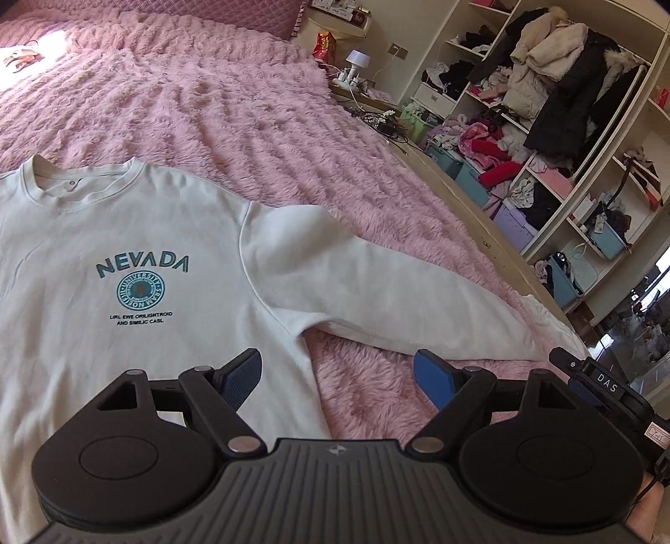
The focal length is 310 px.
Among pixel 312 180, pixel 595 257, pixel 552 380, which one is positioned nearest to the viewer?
pixel 552 380

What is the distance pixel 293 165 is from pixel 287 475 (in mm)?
524

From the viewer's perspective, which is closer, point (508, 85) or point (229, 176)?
point (229, 176)

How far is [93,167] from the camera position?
0.301 metres

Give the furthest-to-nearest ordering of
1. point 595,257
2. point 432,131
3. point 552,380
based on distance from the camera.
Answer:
point 432,131 → point 595,257 → point 552,380

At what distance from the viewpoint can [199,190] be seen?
35.7cm

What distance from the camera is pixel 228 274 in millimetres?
289

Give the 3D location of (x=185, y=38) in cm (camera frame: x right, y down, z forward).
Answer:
(-68.6, -109.7, 97.1)

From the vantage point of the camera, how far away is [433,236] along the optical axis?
50.7 cm

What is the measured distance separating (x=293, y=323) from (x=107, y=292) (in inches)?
6.66

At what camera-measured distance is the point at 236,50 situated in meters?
1.074

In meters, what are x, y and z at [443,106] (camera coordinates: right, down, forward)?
(0.861, -1.390, 2.135)

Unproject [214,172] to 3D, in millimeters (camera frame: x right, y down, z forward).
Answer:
(-170, -149, 393)

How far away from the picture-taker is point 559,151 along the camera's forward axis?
1290 millimetres

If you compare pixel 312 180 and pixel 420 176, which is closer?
pixel 312 180

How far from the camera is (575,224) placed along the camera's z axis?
53.28 inches

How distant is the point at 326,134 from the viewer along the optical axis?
26.69 inches

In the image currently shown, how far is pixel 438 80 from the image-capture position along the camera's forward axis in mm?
2110

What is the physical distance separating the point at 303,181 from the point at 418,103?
2.395 meters

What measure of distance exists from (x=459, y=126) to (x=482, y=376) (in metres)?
2.436

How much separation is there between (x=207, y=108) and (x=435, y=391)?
0.693m

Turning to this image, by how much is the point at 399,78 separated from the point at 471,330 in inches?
101.19

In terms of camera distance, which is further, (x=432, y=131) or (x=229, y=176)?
(x=432, y=131)
